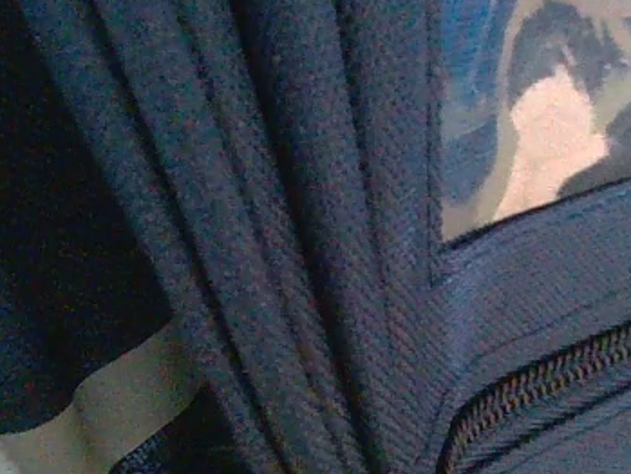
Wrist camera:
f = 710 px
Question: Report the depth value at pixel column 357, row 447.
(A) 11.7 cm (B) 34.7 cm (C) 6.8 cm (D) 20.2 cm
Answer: (C) 6.8 cm

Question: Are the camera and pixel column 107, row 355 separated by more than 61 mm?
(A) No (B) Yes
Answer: (B) Yes

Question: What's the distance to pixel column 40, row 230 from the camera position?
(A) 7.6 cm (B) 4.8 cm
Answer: (A) 7.6 cm

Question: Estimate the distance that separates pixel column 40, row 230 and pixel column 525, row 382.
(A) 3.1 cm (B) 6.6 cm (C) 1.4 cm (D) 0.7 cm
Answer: (B) 6.6 cm

